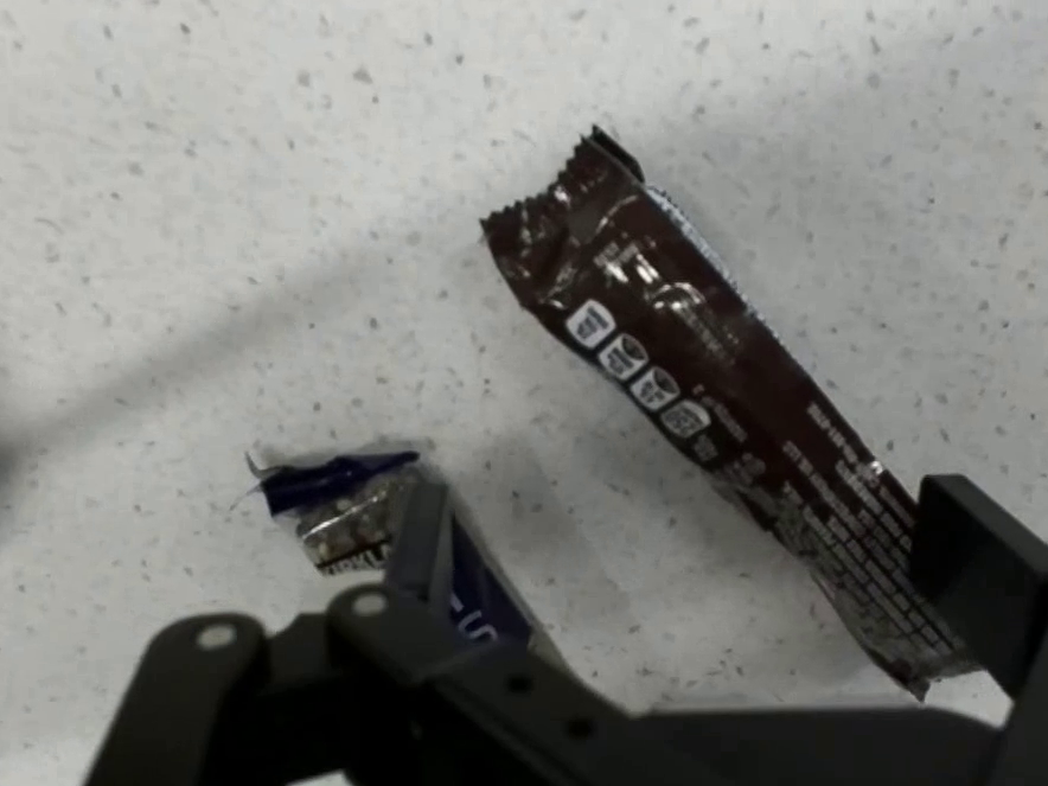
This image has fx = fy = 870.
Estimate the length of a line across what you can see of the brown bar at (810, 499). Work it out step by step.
Physical size: about 12.8 cm
Endpoints: (542, 192), (962, 673)
Size in the image = sqrt((962 - 542)^2 + (673 - 192)^2) = 639 px
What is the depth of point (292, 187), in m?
0.18
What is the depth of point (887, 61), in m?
0.16
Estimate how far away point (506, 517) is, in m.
0.21
